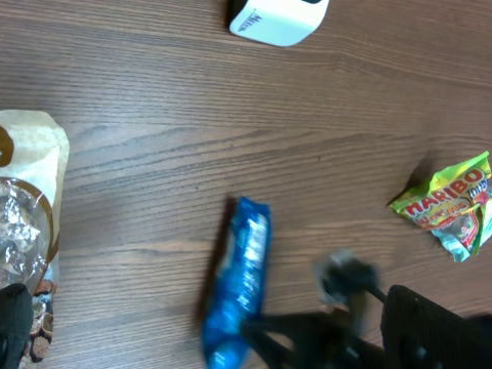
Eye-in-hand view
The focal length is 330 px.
- Is the blue packet to your left, gripper-wise? Answer yes or no.
- No.
- What forward advance puts the fingertips level with the blue packet?
- Approx. 0.181 m.
